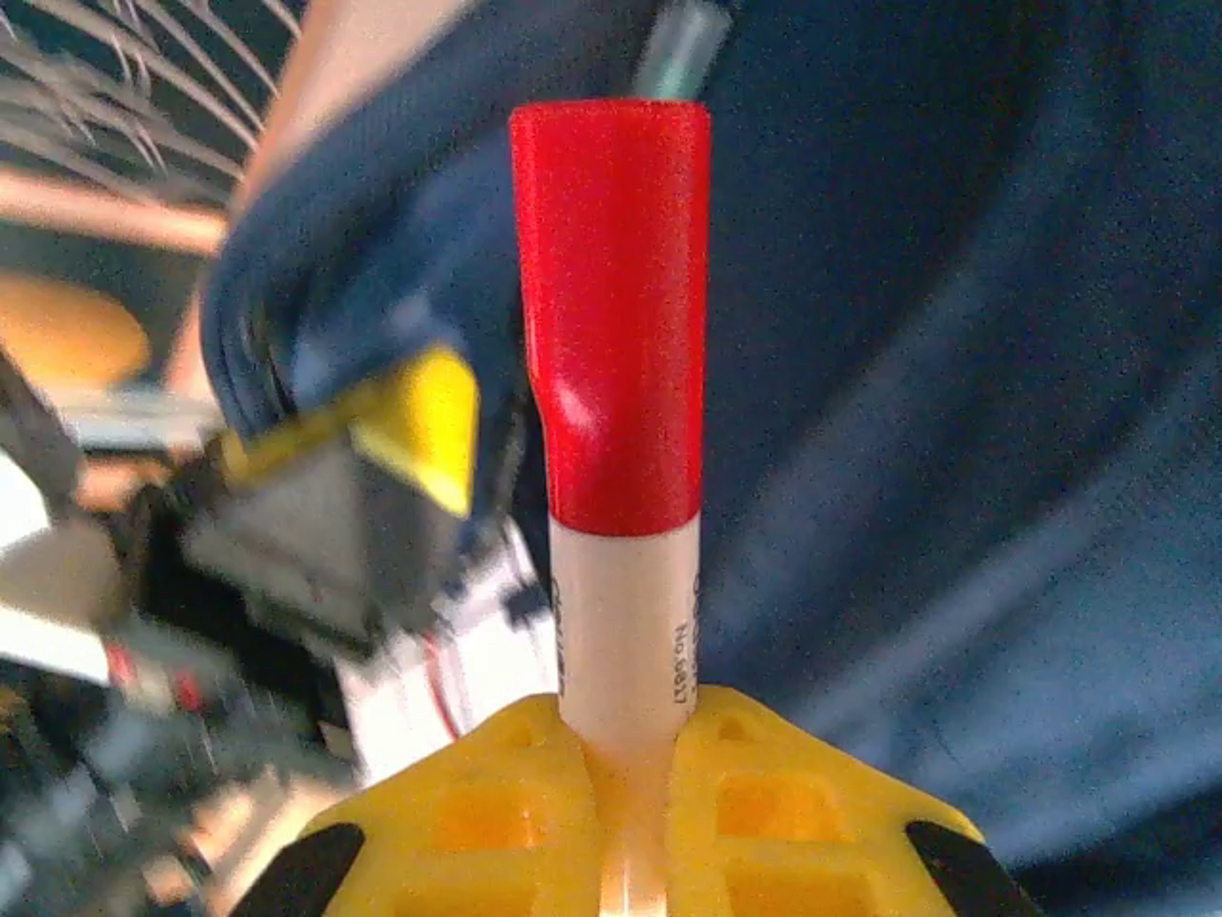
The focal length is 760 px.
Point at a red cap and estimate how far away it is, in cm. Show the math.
Pixel: (608, 172)
Opposite edges: (610, 102), (610, 533)
Size in pixels = 533 − 102 = 431 px
True size ≈ 3.8 cm
Depth = focal length × true size ÷ size in pixels = 760 × 3.8 ÷ 431 = 6.7 cm
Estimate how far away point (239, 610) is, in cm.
17.6
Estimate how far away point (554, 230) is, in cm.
6.5
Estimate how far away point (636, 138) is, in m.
0.061
